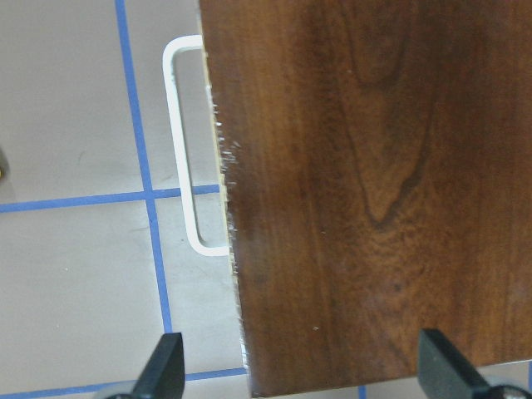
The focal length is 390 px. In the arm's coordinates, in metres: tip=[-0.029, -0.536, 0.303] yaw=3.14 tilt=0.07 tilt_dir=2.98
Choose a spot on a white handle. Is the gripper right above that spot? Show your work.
White handle: at (179, 149)
Going straight down, the gripper lands at: (277, 269)
Offset right in the image ≈ -0.092 m
Offset up in the image ≈ 0.084 m
Image right, in the arm's axes = (cos(yaw), sin(yaw)) = (cos(3.14), sin(3.14)) = (-1.000, 0.002)
Image up, in the arm's axes = (-sin(yaw), cos(yaw)) = (-0.002, -1.000)
Move = offset right × image right + offset up × image up = -0.092 × (-1.000, 0.002) + 0.084 × (-0.002, -1.000) = (0.092, -0.084) m
Goal = tip + move = (-0.029, -0.536) + (0.092, -0.084) = (0.063, -0.620) m
Distance to move = √(0.092² + (-0.084)²) = 0.125 m
Lined up (within 0.02 m)? 0.125 ≥ 0.02, so no
